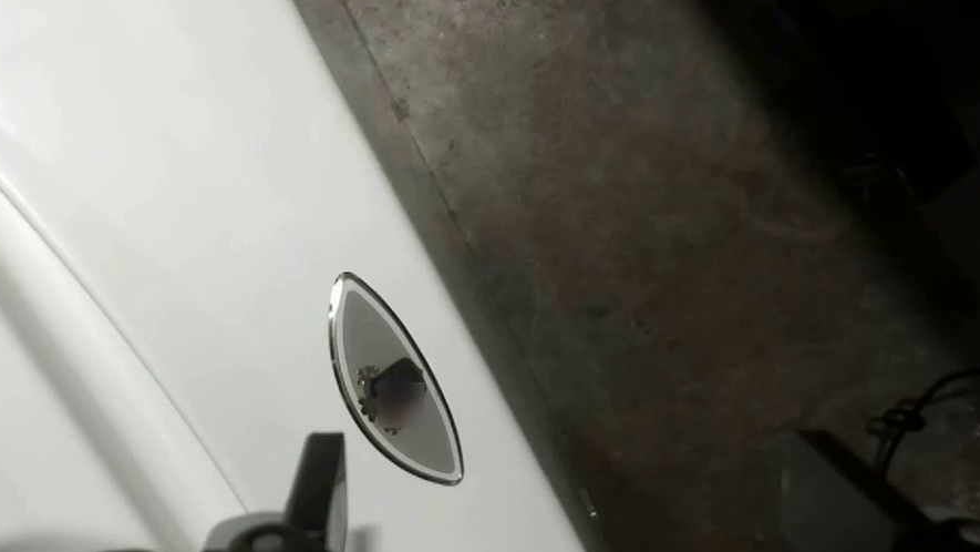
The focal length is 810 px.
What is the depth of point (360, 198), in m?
0.313
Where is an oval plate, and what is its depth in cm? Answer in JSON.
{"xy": [392, 395], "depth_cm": 31.8}
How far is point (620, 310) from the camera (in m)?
1.181
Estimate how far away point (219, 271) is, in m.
0.290
